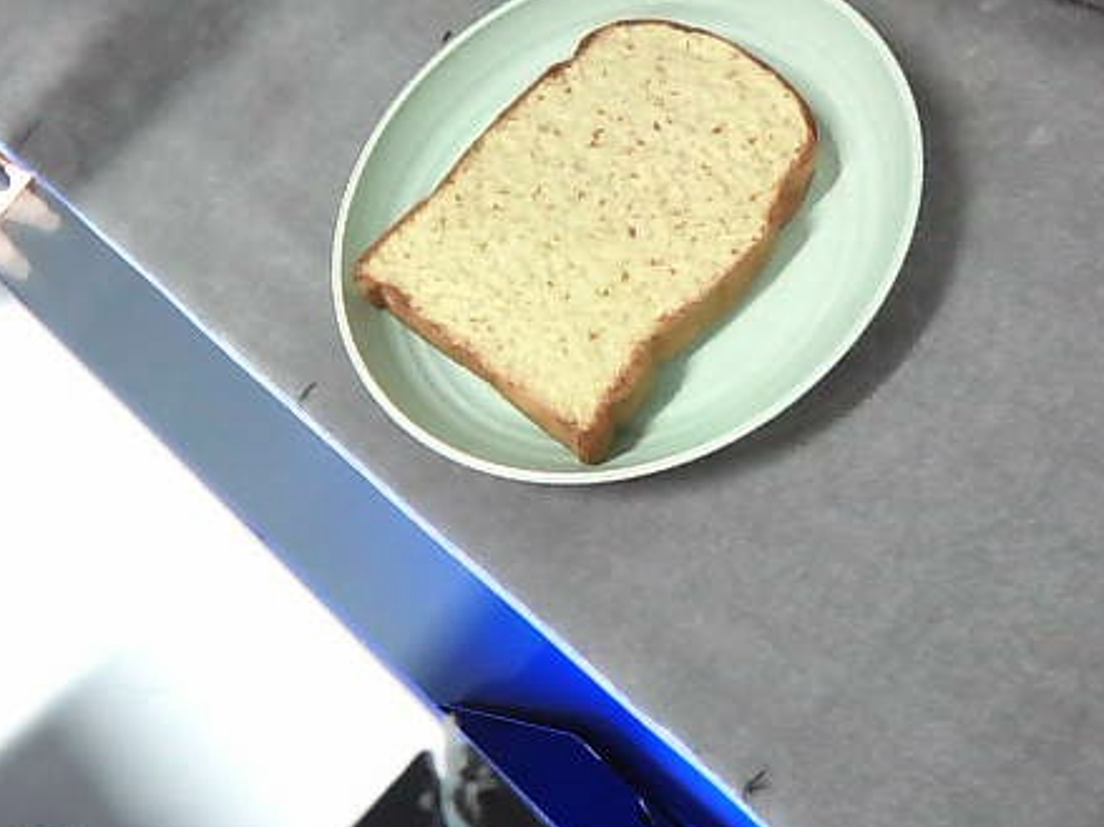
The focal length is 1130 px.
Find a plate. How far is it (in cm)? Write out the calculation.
Location: (858, 287)
Opposite edges: (350, 356), (905, 78)
Span in the image = sqrt((905 - 350)^2 + (356 - 78)^2) = 621 px
Actual span: about 19.9 cm
Distance from the camera = focal length * actual span / span in the image = 1130 * 19.9 / 621 = 36.2 cm
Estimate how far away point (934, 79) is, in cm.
37.7
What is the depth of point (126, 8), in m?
0.535
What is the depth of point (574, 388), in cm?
36.5
